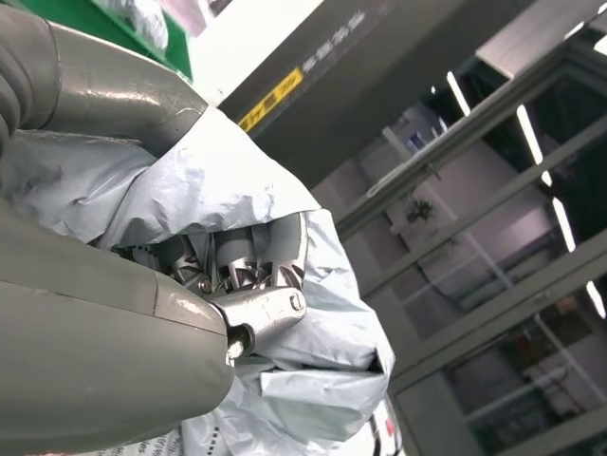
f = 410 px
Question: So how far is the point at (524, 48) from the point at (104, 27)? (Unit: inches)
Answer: Just about 98.8 inches.

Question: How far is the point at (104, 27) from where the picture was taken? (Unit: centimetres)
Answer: The point at (104, 27) sits about 44.6 centimetres away.

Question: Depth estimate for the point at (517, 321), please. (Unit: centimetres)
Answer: Around 210.9 centimetres.

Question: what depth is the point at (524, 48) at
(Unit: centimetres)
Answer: That's 234.9 centimetres.

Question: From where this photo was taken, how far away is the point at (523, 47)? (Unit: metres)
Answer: It's about 2.353 metres away.

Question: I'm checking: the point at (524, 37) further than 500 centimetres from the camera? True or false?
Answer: False.

